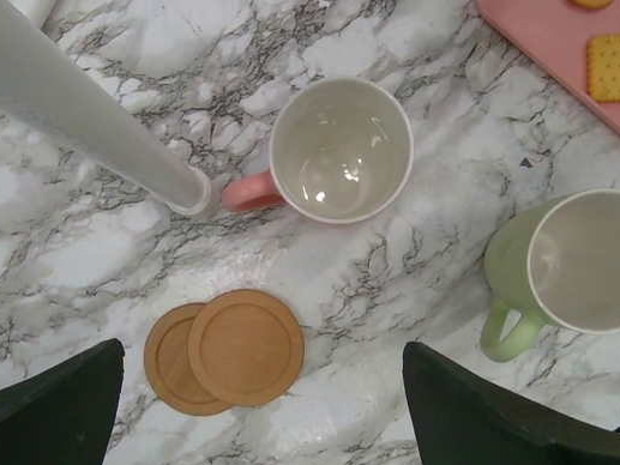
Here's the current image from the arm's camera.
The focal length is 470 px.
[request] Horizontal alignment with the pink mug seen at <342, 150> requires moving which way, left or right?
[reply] Right
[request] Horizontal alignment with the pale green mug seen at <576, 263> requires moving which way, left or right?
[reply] Right
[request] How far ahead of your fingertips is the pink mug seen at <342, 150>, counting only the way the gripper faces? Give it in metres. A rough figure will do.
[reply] 0.22 m
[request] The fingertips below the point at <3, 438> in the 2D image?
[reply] No
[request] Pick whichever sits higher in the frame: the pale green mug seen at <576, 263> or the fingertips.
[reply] The pale green mug seen at <576, 263>
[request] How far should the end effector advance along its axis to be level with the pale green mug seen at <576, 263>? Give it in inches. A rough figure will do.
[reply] 6 in
